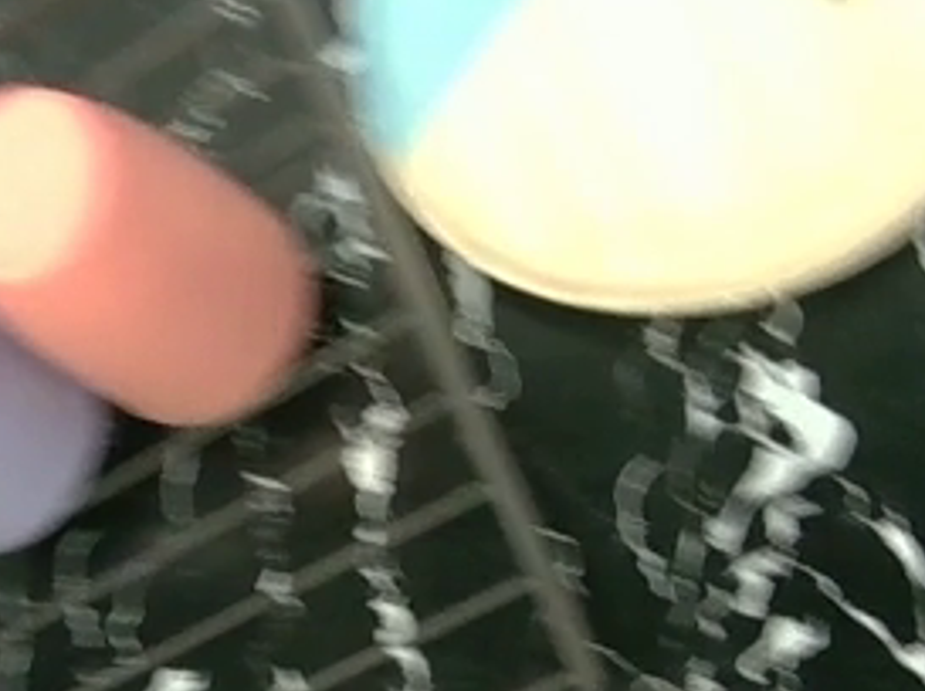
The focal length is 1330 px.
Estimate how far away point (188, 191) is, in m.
0.344
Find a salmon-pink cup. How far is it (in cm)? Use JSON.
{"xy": [137, 269], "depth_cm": 33.4}
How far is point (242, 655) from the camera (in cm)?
42.8
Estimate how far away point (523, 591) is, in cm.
39.6
